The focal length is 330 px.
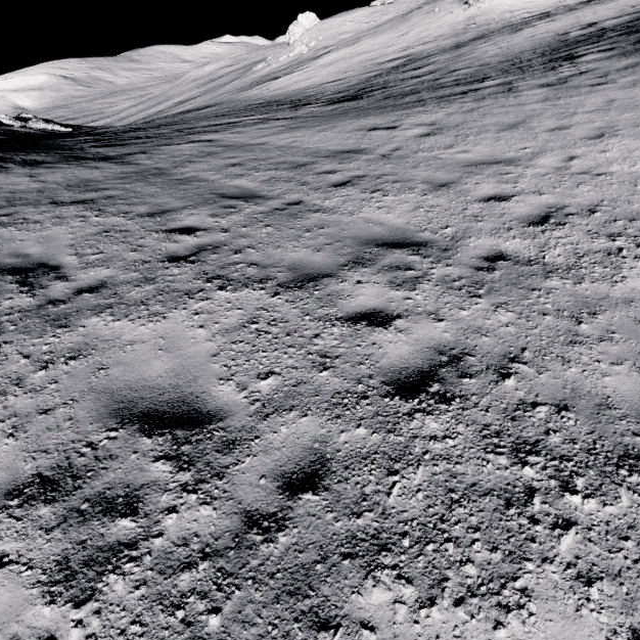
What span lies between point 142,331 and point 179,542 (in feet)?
7.92

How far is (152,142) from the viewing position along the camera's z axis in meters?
14.3

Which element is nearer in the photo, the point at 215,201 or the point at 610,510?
the point at 610,510

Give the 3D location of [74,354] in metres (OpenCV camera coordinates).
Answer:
(-2.72, 0.38, 3.64)

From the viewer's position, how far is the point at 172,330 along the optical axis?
12.7ft

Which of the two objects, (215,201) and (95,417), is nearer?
(95,417)

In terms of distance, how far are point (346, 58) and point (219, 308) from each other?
3932cm

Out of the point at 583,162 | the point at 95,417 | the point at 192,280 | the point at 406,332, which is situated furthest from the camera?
the point at 583,162

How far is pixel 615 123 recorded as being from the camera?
25.0 feet

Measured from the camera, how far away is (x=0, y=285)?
15.6ft

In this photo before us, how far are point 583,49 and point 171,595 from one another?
2141cm

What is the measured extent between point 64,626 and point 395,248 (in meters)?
5.12

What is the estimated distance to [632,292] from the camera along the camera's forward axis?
3982 mm

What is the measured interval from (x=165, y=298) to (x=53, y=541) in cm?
279

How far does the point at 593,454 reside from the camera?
2.52 meters

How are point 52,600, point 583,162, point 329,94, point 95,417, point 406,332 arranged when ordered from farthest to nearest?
point 329,94 → point 583,162 → point 406,332 → point 95,417 → point 52,600

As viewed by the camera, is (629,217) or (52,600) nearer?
(52,600)

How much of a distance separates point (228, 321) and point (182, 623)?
2.71m

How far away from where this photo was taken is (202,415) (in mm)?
3010

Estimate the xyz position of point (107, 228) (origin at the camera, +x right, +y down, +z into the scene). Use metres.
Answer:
(-3.99, -1.72, 6.18)

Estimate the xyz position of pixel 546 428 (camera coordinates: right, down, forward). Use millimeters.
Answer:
(1883, 904, 2710)

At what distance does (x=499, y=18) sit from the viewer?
93.6 feet

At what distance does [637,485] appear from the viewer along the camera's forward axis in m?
2.34
